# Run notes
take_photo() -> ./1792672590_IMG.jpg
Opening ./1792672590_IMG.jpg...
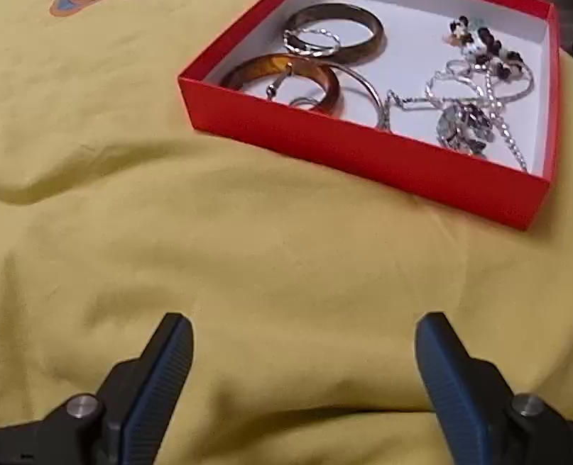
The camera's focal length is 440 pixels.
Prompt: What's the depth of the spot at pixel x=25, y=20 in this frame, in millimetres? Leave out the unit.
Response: 372

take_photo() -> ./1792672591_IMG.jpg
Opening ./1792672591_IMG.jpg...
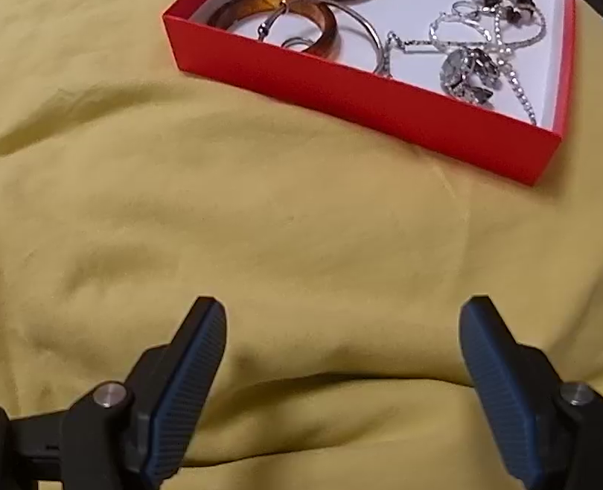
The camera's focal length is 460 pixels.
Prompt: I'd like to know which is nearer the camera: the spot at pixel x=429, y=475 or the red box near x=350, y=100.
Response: spot at pixel x=429, y=475

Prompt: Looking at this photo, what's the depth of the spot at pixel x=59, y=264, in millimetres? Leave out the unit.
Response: 163

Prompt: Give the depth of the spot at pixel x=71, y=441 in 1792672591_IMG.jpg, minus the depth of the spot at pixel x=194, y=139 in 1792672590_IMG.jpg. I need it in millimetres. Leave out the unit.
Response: -165

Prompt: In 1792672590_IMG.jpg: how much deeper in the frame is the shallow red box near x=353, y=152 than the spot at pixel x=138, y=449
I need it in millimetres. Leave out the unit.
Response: 131

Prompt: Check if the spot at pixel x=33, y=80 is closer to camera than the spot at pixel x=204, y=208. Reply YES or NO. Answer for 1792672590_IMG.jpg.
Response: NO

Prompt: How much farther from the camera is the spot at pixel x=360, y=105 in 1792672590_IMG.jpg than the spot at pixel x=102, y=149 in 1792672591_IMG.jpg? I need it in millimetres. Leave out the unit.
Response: 49

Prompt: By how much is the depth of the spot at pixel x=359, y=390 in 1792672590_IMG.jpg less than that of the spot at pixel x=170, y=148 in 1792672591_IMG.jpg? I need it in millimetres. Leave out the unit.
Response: 48

